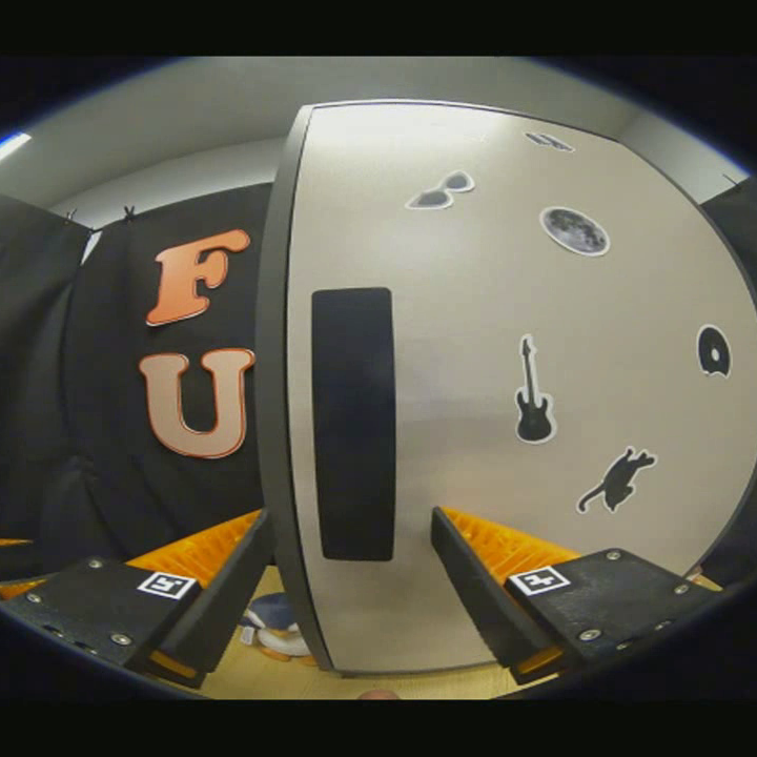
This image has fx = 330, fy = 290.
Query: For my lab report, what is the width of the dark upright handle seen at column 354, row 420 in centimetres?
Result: around 3.4 centimetres
